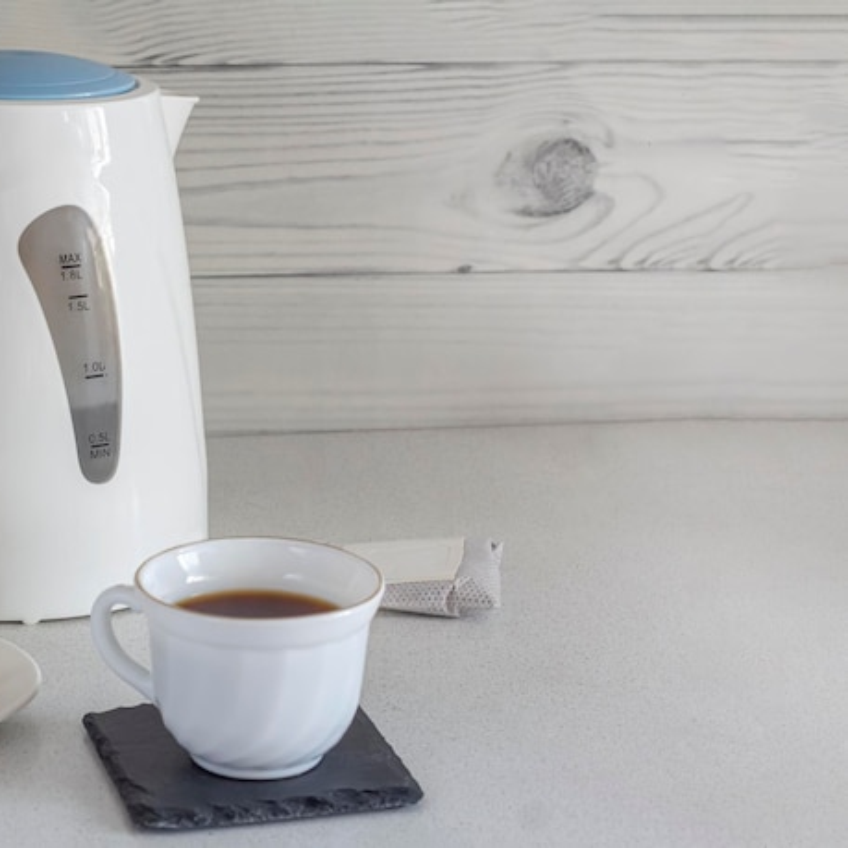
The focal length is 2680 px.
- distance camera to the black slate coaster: 95 centimeters.
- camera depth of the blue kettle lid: 110 centimeters.
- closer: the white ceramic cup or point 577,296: The white ceramic cup.
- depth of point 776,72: 143 centimeters.
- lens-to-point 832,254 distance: 147 centimeters.
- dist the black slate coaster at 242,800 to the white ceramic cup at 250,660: 5 centimeters.
